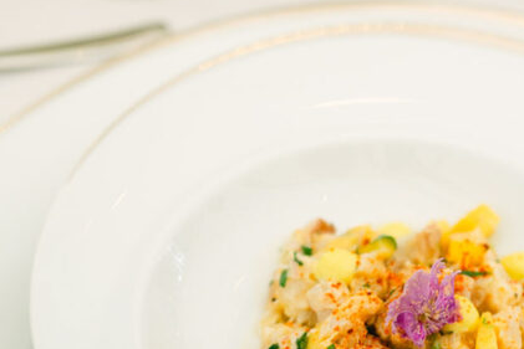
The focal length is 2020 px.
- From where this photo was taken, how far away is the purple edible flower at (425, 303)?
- ~618mm
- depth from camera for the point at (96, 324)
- ~601mm
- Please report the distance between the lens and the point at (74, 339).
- ~594mm
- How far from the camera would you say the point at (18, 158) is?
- ~657mm
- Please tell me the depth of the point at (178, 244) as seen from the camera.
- ~645mm
